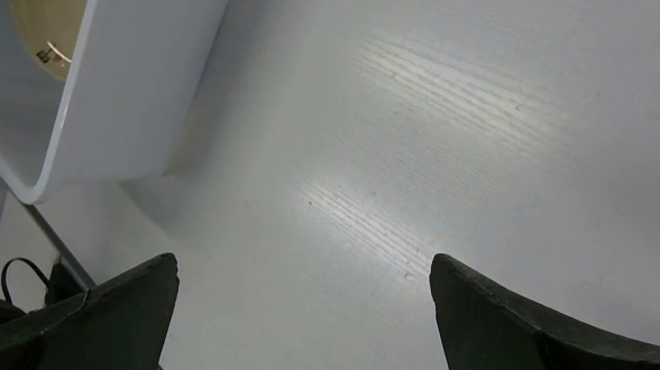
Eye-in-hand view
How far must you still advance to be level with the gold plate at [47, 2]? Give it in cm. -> Approximately 35.0 cm.
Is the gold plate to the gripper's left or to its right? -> Left.
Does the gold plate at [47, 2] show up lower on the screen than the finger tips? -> No.
